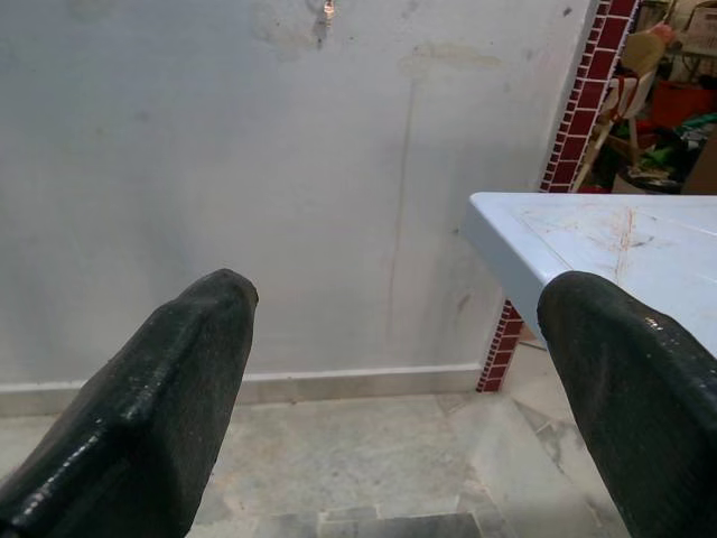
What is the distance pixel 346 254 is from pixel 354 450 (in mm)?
450

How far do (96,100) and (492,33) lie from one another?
2.311 ft

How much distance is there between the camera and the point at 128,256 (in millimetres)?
903

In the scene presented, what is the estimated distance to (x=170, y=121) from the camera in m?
0.804

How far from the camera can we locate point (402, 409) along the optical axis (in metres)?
1.151

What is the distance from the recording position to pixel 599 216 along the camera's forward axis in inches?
18.16

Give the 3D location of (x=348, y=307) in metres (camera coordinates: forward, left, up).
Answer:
(1.046, 0.022, -0.101)

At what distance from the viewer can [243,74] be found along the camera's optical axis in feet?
2.568

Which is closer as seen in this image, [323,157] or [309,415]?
[323,157]

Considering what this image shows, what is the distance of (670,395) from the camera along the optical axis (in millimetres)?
63

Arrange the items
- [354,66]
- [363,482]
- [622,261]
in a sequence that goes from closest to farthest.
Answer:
[622,261]
[354,66]
[363,482]

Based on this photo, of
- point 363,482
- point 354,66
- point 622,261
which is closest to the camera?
point 622,261

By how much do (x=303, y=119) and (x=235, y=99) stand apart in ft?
0.400

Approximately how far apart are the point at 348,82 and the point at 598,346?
0.815 m

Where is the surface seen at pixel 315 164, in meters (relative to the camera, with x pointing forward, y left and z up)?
(0.872, 0.083, 0.191)

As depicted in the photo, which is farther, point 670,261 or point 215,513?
point 215,513

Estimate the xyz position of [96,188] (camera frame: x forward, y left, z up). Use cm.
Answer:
(83.8, 48.5, 13.9)

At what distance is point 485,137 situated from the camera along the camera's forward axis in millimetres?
897

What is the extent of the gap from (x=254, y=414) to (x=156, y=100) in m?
0.728

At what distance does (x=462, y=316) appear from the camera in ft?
3.661

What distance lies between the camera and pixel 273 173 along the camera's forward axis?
86.7cm

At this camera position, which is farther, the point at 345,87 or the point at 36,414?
the point at 36,414

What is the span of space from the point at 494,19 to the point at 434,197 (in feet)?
1.114
